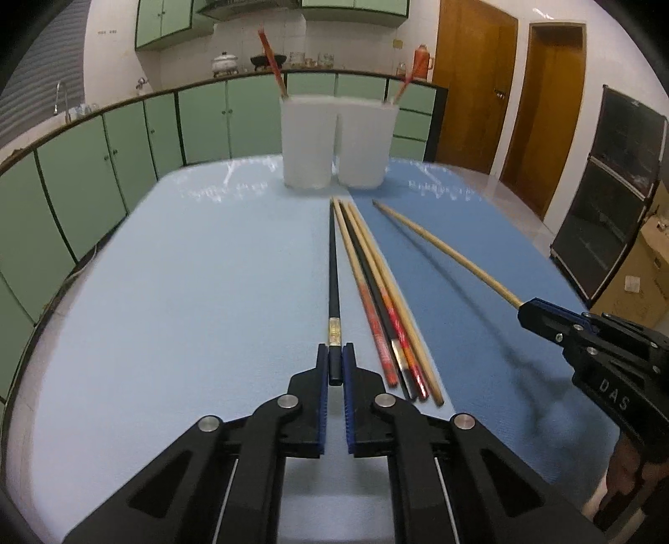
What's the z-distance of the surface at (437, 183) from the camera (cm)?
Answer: 38.7 cm
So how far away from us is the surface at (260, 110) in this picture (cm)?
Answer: 156.5 cm
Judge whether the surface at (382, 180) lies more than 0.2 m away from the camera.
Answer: yep
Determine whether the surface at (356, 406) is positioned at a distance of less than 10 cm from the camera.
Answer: yep
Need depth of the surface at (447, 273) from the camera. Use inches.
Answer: 8.8 in
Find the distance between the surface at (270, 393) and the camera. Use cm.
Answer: 13.6 cm
